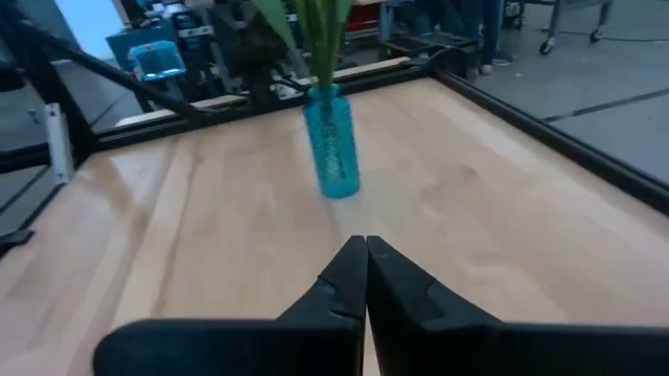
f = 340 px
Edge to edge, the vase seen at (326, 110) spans 2 in.
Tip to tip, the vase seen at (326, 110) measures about 5 in.
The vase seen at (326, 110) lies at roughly 15 in from the camera.
